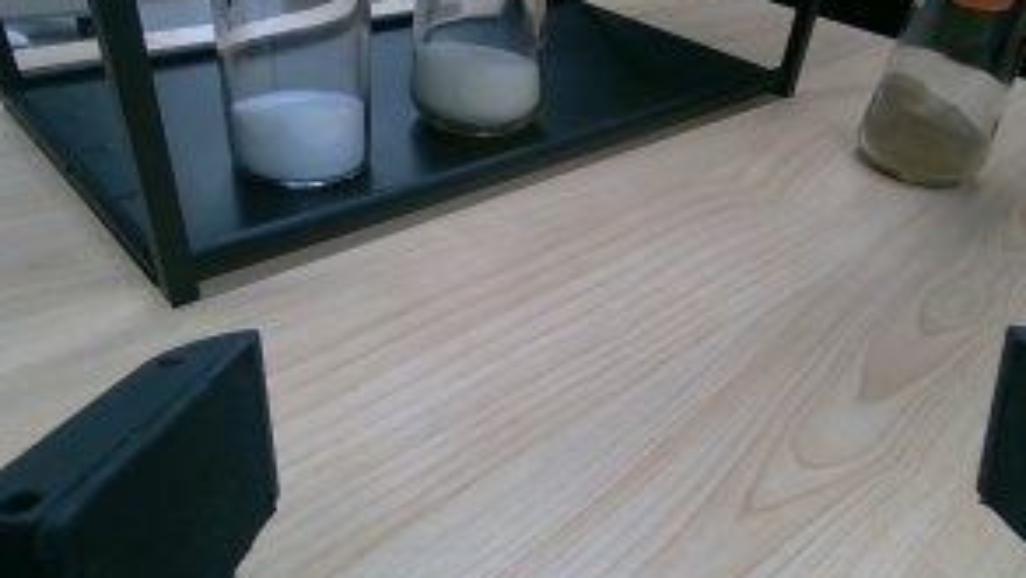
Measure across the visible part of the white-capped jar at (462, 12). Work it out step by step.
Actual span ≈ 6.1 cm
Edge pixels: (416, 11), (545, 15)
Span in the image = √((545 - 416)² + (15 - 11)²) = 129 px
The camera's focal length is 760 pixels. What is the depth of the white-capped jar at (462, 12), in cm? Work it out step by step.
Depth = focal length · actual span / span in the image = 760 · 6.1 / 129 = 35.9 cm
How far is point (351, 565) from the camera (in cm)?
18.1
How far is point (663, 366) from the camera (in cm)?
25.3
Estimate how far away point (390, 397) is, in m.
0.228
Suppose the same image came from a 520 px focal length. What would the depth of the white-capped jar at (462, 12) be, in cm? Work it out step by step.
Depth = focal length · actual span / span in the image = 520 · 6.1 / 129 = 24.6 cm
